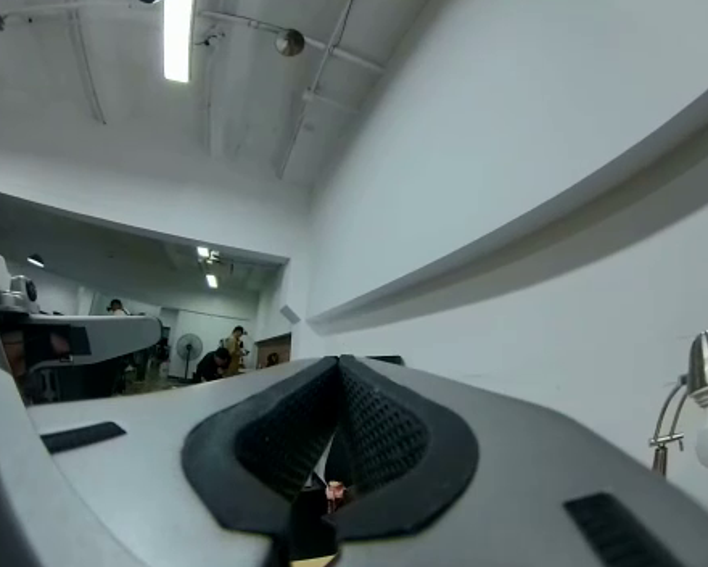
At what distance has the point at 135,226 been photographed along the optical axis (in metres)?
1.875

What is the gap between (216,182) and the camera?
2347 mm

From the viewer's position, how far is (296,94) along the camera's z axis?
1.803 m

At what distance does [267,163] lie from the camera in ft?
8.864

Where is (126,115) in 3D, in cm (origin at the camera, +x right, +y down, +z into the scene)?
(-282.6, -195.6, 180.1)

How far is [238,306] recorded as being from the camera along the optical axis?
5489 mm

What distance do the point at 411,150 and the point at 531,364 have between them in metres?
1.026

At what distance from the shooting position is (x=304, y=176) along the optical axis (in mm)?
2700

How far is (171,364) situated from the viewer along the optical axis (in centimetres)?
458.3

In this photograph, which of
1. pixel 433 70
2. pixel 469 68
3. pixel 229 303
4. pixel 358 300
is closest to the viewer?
pixel 469 68

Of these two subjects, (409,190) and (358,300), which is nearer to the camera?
(409,190)

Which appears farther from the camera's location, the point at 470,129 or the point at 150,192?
the point at 150,192

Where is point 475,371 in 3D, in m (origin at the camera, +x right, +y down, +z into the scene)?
(0.443, 0.331, 0.850)

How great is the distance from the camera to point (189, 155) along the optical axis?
224.5 centimetres

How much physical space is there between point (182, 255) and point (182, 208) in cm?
343.9

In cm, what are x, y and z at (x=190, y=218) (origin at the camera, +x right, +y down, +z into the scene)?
(-170.9, -63.3, 215.6)

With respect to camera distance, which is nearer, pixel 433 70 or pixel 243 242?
pixel 433 70

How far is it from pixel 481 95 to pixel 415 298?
0.928m

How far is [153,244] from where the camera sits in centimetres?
444.2

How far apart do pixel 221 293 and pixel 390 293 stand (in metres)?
5.227

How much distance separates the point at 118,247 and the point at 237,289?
321.6 cm

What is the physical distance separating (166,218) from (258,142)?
1345 mm

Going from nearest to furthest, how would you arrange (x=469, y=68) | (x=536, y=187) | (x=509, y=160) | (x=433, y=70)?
(x=536, y=187)
(x=509, y=160)
(x=469, y=68)
(x=433, y=70)
